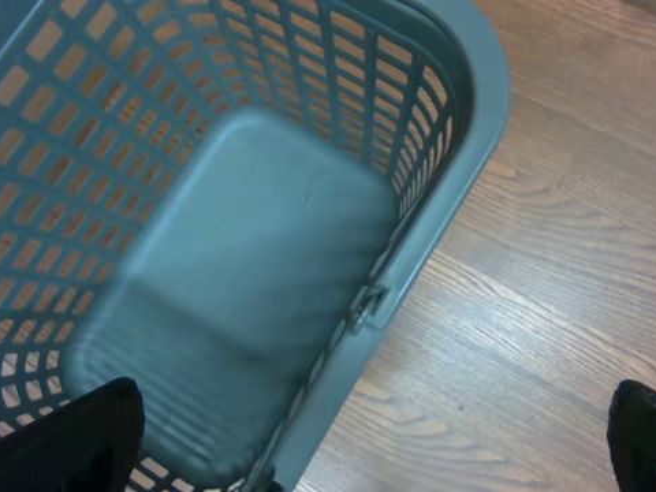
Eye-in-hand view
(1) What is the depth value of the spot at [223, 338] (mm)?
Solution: I'd say 480 mm.
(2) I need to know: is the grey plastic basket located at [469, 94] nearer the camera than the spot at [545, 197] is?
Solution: Yes
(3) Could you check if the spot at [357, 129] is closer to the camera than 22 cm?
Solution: No
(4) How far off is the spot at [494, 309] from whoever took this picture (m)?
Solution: About 0.461 m from the camera.
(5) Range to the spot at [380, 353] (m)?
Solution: The spot at [380, 353] sits about 0.468 m away.
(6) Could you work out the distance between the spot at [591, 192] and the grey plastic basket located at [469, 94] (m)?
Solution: 0.335 m or so.
